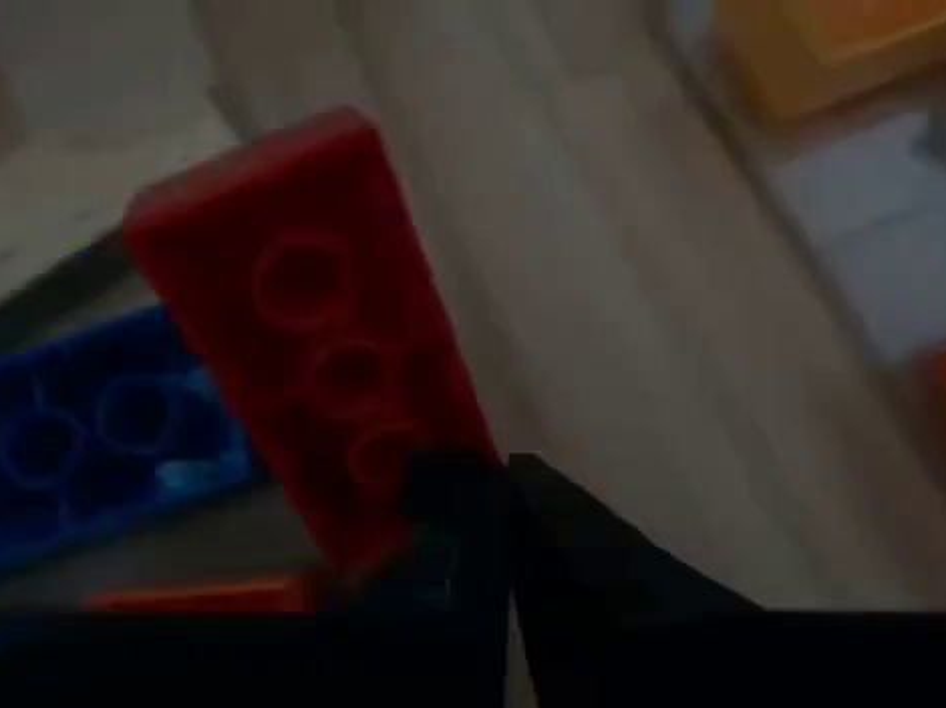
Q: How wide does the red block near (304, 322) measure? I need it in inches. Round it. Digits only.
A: 1
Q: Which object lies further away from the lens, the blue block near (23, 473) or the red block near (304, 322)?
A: blue block
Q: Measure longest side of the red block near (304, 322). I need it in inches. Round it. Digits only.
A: 2
